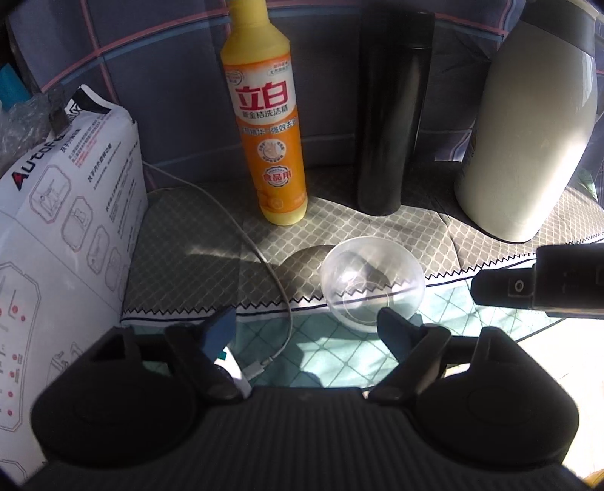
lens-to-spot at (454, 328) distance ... 23 centimetres
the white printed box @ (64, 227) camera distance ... 16 centimetres
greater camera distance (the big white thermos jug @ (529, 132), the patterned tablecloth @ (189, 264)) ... the patterned tablecloth
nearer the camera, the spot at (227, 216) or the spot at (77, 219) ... the spot at (77, 219)
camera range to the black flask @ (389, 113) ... 23 centimetres
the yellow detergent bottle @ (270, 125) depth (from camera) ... 22 centimetres
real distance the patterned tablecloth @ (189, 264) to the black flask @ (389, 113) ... 26 centimetres
